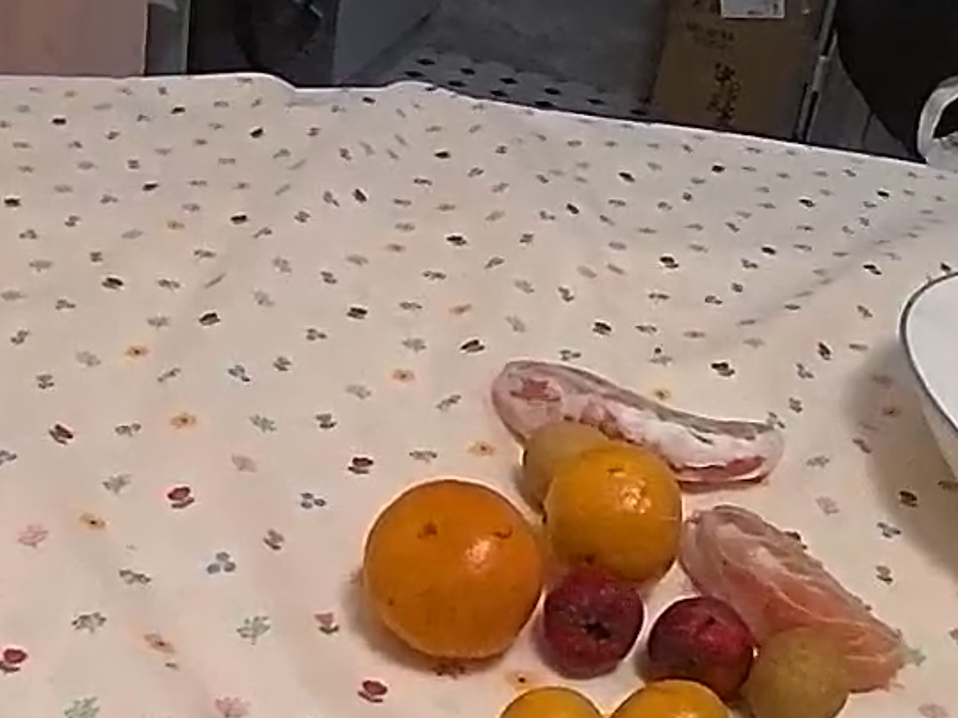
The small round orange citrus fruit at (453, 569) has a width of 43mm.
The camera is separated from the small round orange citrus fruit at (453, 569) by 303mm.
